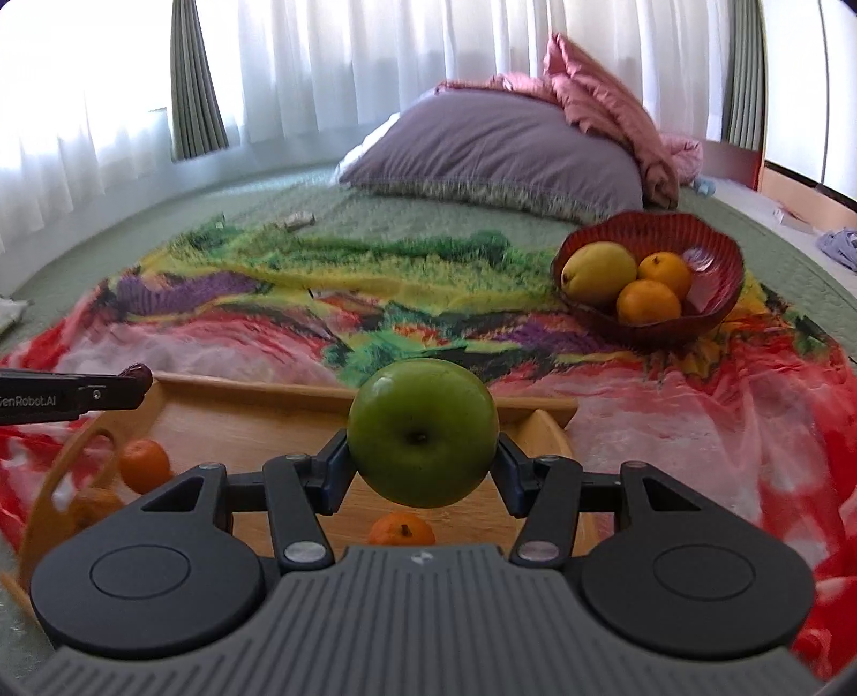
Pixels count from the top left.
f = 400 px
Which would less easily pass through a narrow gap, the yellow fruit at pixel 599,269 or the purple pillow at pixel 483,148?
=> the purple pillow
From this camera angle, which side of the yellow fruit at pixel 599,269 should you search to find the green apple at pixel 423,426: right or left?
=> left
If a slot were cut just big enough for the purple pillow at pixel 483,148 to pass through lying flat, could the green apple also pass through it?
=> yes
If a strip of tape covers one side edge of the picture far enough to hide the green apple but not the yellow fruit at pixel 599,269, which edge is it on: left or right?
=> left
